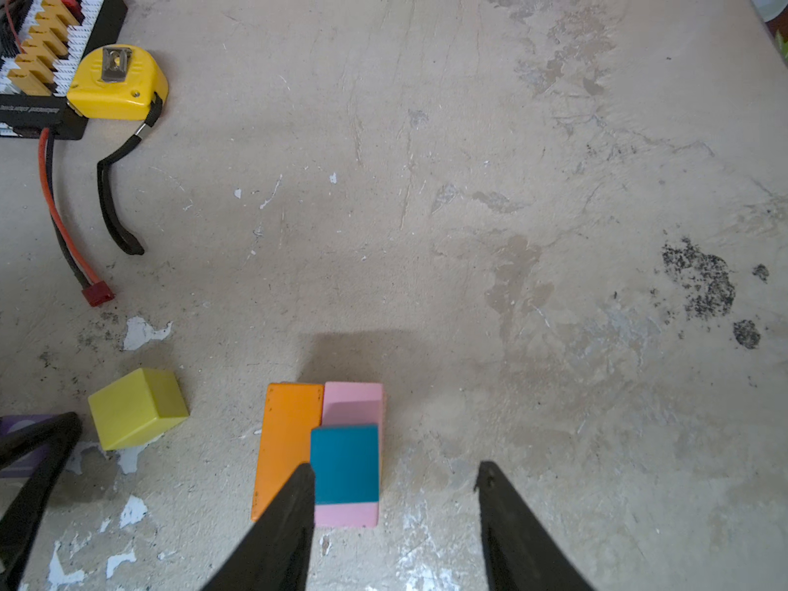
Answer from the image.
i need the depth for the teal block near 345,448
No need to be exact. Answer: About 6 inches.
Euclidean distance, fingertips → the pink bar near 348,513? No need to be exact. Answer: About 3 inches.
What lateral offset separates the yellow block near 138,407 from the gripper's fingertips? No need to be exact. Answer: Left 5 inches.
